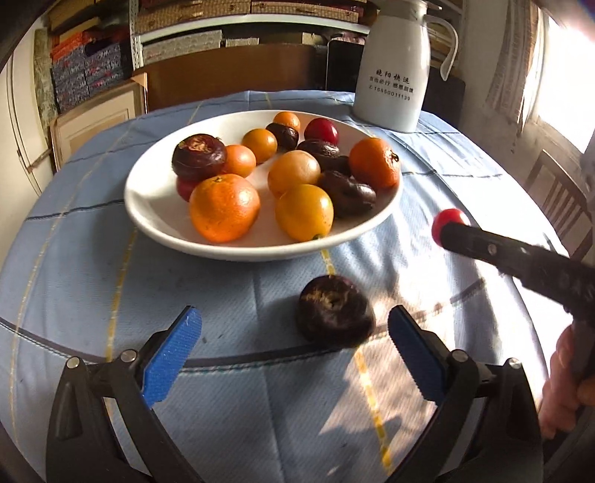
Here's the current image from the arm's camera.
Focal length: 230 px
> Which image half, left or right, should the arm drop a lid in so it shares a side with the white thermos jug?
Right.
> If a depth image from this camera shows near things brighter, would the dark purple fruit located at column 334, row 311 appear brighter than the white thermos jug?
Yes.
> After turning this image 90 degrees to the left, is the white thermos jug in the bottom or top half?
Top.
